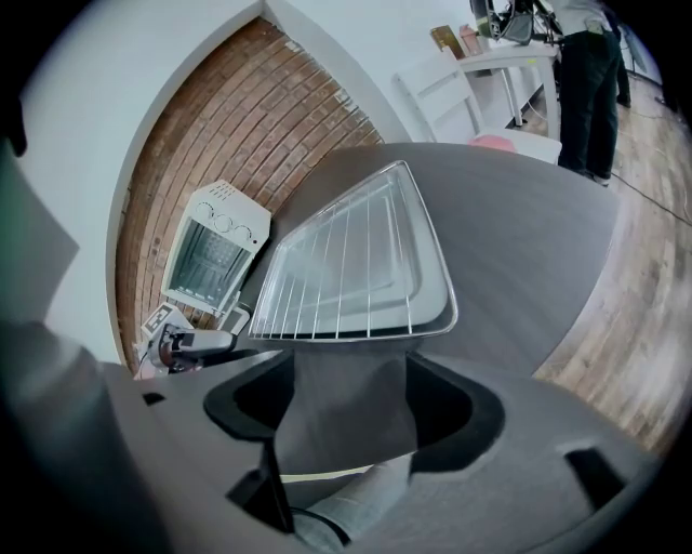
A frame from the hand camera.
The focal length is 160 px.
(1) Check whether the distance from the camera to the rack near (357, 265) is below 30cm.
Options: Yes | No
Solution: Yes
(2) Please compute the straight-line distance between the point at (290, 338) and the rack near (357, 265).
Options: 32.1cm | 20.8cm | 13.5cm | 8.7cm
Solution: 13.5cm
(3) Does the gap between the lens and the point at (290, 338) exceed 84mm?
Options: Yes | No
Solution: Yes
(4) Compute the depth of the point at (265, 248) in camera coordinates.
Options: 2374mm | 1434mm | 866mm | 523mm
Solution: 523mm
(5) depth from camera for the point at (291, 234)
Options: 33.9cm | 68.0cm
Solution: 33.9cm
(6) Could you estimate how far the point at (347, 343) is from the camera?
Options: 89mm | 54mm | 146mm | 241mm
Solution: 146mm
